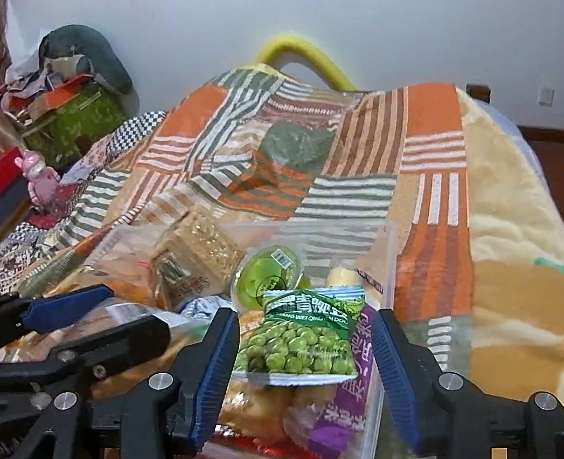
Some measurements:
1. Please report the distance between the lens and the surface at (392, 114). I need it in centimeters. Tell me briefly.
56.0 cm.
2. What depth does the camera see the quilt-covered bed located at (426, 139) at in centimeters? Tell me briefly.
About 48.2 cm from the camera.
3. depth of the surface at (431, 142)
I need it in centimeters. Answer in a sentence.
The camera is 47.3 cm from the surface at (431, 142).
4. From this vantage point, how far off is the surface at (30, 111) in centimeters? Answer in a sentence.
The surface at (30, 111) sits about 119.8 cm away.
